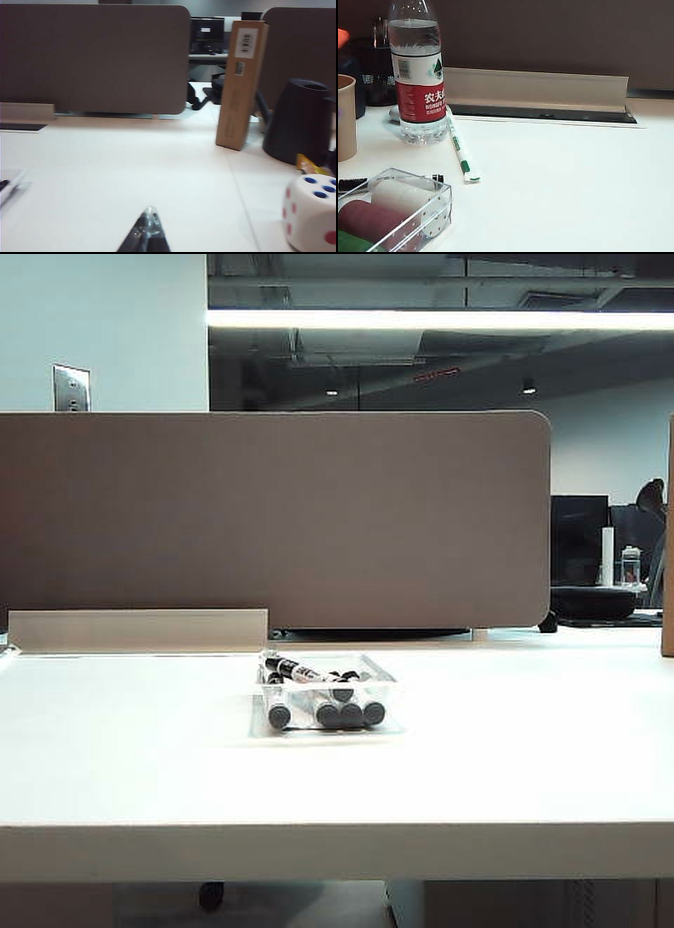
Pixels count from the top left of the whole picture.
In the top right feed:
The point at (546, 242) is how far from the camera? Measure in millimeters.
about 358 mm

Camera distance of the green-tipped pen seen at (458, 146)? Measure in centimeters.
about 52.7 cm

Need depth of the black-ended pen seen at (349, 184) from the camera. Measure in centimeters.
about 42.4 cm

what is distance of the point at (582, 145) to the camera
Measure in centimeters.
about 55.6 cm

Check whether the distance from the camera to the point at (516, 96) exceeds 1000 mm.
nope

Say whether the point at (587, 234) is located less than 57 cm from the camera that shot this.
yep

